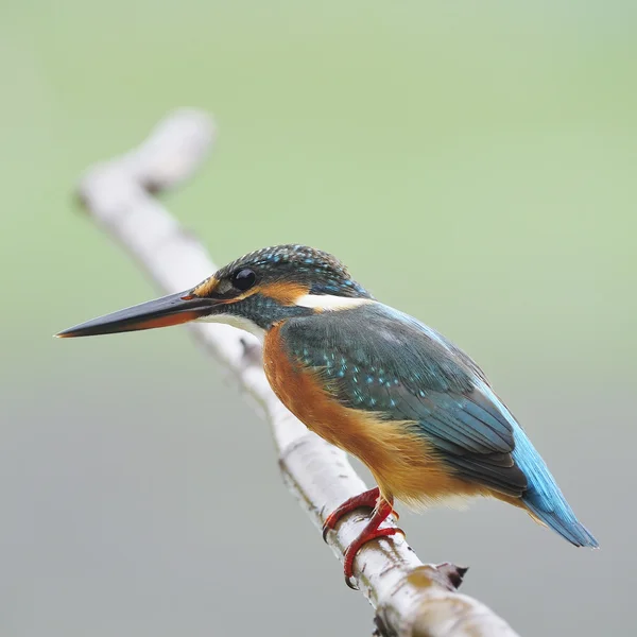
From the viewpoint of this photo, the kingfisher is 40.9 cm away.
